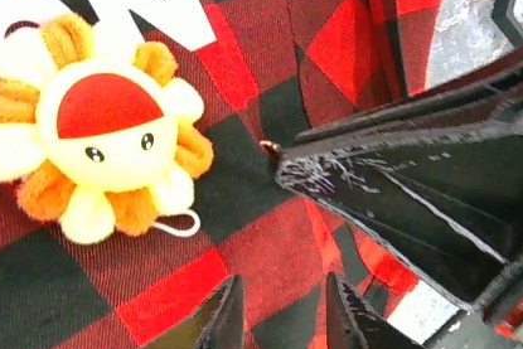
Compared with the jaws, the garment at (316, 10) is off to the right.
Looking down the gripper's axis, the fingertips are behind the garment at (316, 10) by 12.4 cm.
